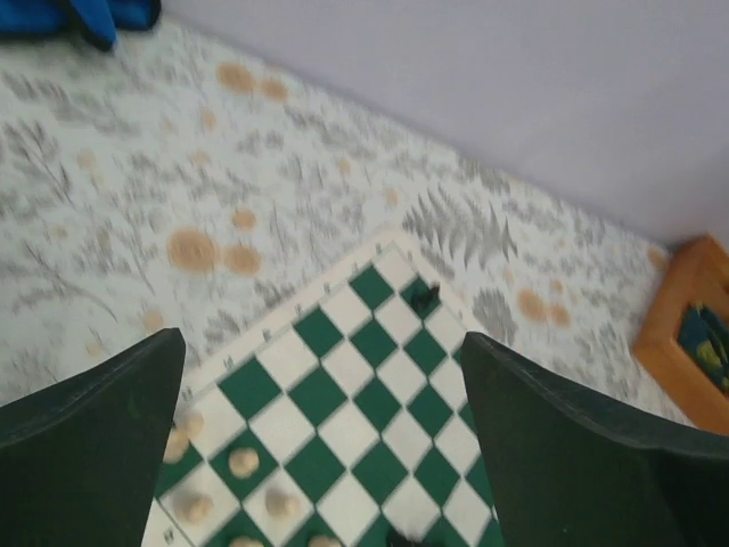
Operator: So is the board @ (347, 388) left of the fingers, or right of them?
Robot: Right
Operator: How far ahead of your fingertips is the board @ (347, 388), counting only the way the gripper faces?
Robot: 10.2 cm
